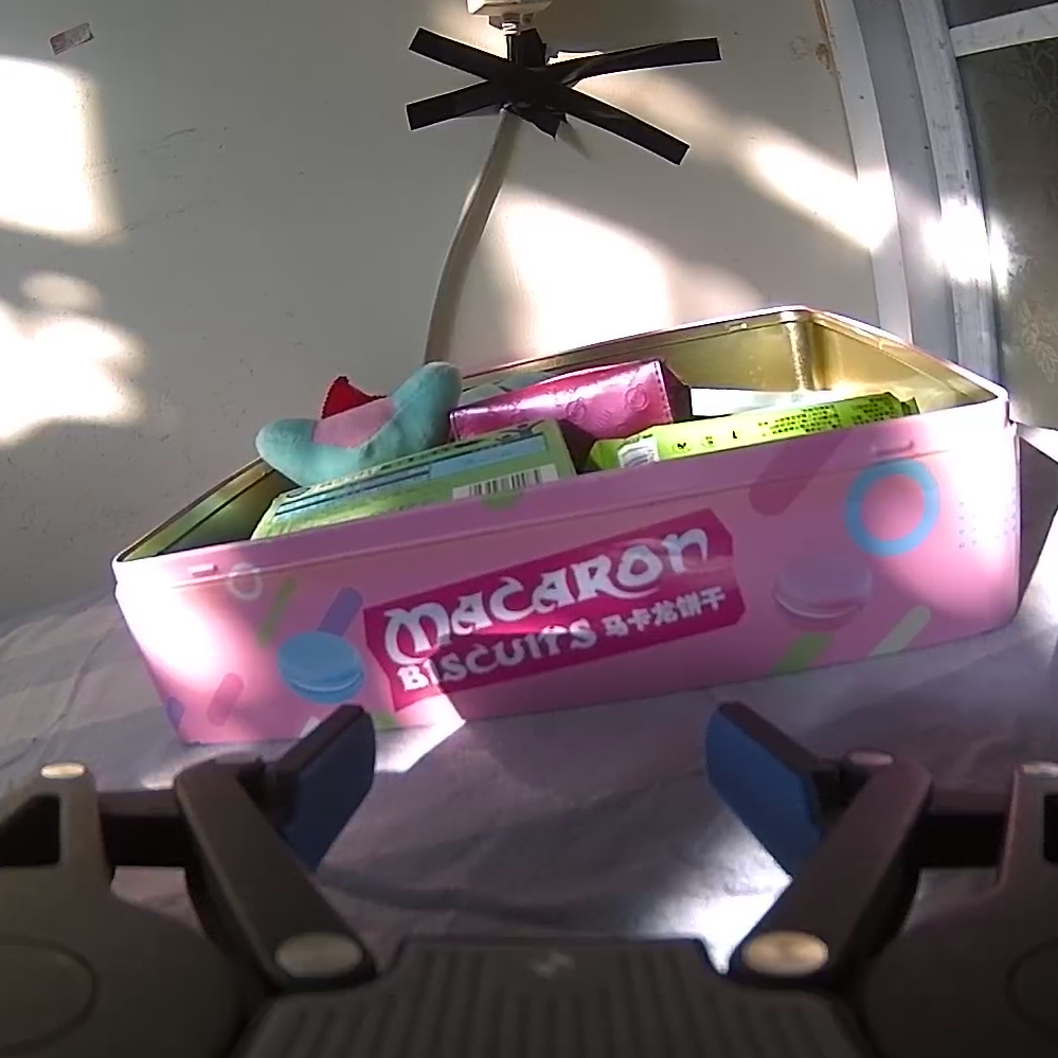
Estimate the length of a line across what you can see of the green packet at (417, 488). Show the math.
Real size ≈ 12.4 cm
Opposite edges: (253, 534), (568, 447)
Size in pixels = √((568 - 253)² + (534 - 447)²) = 327 px
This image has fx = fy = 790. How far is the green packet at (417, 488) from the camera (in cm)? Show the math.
Distance from the camera = focal length × real size / size in pixels = 790 × 12.4 / 327 = 30.0 cm
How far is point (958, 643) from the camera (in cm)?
21.6
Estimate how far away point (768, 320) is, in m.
0.47
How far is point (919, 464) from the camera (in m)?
0.20
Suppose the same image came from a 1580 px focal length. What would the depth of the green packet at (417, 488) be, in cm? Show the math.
Distance from the camera = focal length × real size / size in pixels = 1580 × 12.4 / 327 = 59.9 cm
